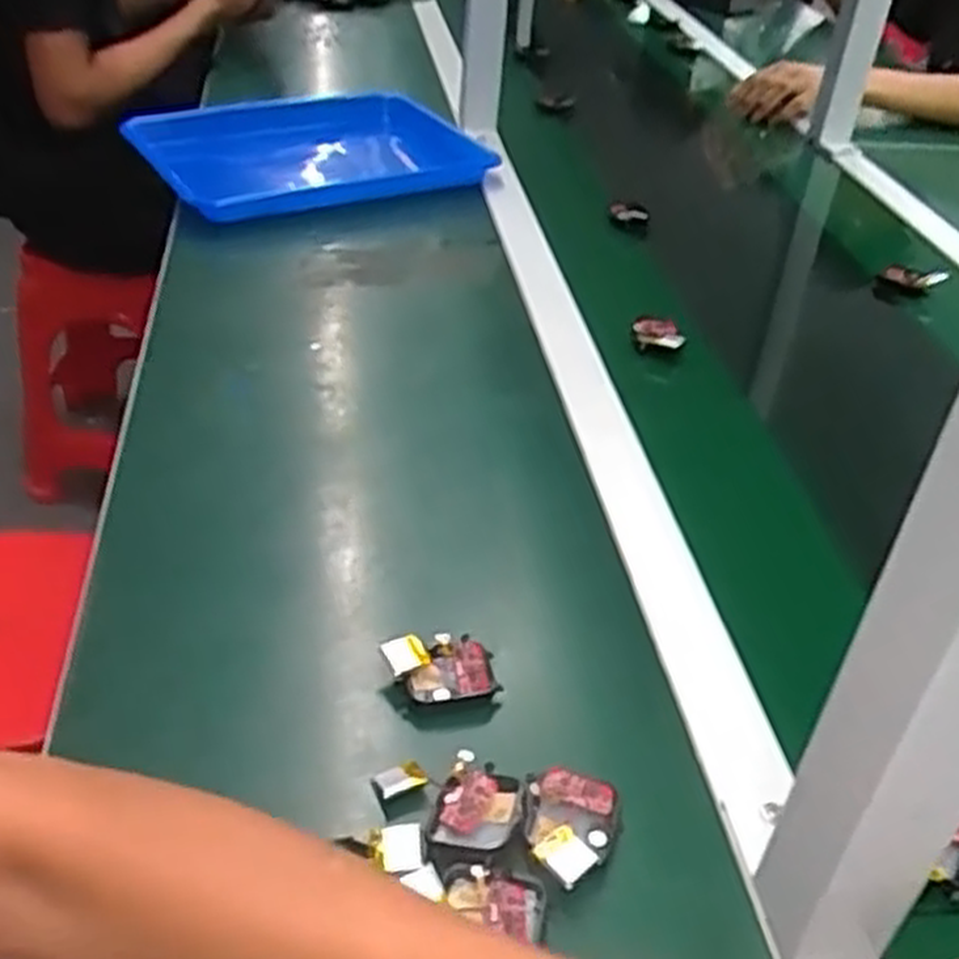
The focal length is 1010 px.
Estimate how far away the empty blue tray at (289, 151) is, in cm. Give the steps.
Endpoints: (122, 125), (500, 162)
Physical size ≈ 39.4 cm
Size in pixels = √((500 - 122)² + (162 - 125)²) = 380 px
Depth = focal length × physical size / size in pixels = 1010 × 39.4 / 380 = 104.7 cm
